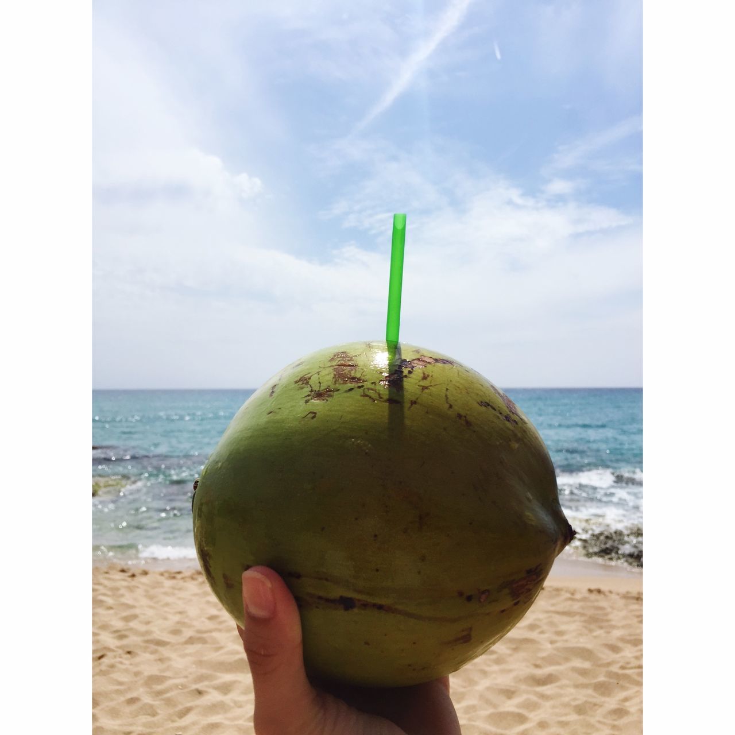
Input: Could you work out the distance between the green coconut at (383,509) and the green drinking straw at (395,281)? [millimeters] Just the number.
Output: 134
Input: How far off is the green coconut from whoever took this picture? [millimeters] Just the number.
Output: 436
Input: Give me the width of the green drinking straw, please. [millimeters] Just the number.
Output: 7
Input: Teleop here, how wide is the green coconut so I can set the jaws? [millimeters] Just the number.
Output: 178
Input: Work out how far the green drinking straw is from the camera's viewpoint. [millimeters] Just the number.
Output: 499
